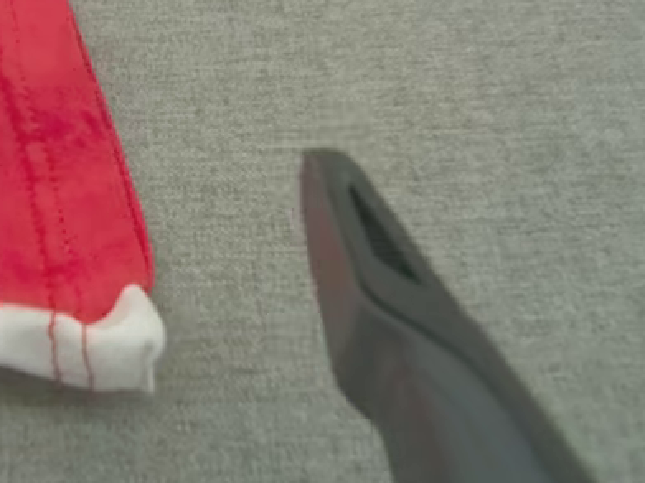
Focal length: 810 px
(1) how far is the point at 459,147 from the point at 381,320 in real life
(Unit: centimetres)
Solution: Roughly 8.7 cm in a straight line.
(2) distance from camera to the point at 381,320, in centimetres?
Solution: The depth is 8.7 cm.
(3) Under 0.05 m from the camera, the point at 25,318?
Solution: no
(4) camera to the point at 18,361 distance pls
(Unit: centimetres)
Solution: 12.0 cm from the camera.
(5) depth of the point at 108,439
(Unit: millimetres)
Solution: About 131 mm from the camera.
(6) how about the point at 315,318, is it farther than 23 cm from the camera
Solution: no
